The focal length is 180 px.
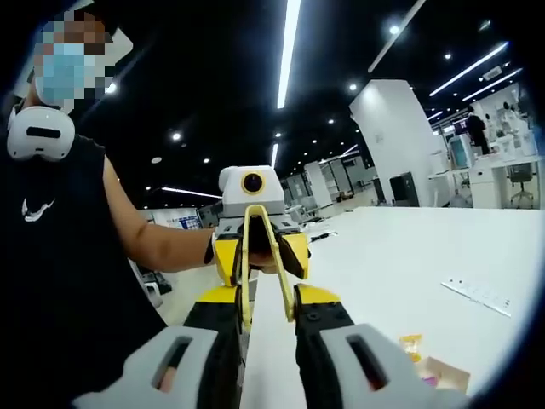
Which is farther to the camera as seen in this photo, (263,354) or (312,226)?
(312,226)

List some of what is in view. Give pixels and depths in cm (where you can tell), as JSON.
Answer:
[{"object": "tan container", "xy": [444, 372]}, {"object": "white desk", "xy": [400, 247], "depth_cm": 62.3}]

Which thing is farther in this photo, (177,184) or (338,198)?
(338,198)

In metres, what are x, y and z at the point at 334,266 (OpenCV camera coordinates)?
(0.303, 0.276, 0.768)

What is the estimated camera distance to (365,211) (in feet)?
5.149

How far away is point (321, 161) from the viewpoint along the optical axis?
547.7 centimetres

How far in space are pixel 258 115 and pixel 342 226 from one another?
2.735m

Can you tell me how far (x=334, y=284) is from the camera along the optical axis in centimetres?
61.4

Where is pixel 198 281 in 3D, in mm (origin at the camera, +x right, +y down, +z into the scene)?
(-1546, 1638, 3492)

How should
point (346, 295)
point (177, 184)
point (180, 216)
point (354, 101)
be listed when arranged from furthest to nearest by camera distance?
point (180, 216), point (177, 184), point (354, 101), point (346, 295)

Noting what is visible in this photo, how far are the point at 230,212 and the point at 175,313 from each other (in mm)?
2880

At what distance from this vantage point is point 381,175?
2.952 m

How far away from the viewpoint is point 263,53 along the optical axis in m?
1.682

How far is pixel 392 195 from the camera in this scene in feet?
9.080

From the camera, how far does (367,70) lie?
2.109m

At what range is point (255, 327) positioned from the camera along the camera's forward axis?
0.498 meters

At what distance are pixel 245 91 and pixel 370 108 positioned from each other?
2195 millimetres

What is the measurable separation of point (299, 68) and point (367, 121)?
1.634 metres
